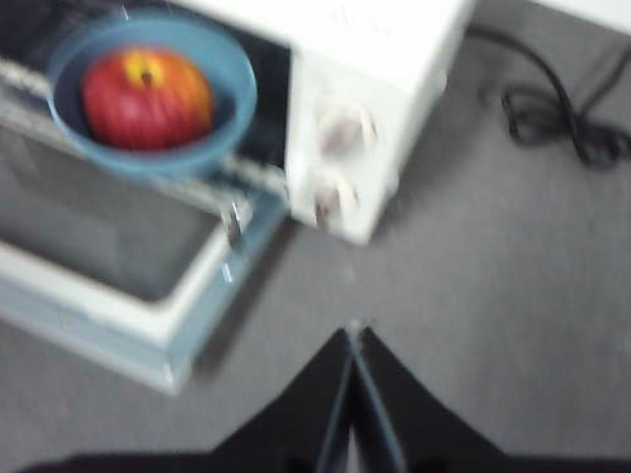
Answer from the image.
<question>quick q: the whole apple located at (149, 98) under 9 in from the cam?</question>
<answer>no</answer>
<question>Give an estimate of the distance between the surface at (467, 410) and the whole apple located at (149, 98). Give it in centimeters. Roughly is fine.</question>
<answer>About 30 cm, straight-line.</answer>
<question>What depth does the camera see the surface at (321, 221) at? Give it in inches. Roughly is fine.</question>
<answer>It's about 16 in away.</answer>
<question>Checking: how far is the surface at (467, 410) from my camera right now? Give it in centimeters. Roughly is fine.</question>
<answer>Approximately 42 cm.</answer>
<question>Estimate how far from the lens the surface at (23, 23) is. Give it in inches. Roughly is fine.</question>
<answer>Maybe 19 in.</answer>
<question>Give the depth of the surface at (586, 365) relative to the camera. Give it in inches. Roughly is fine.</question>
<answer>It's about 17 in away.</answer>
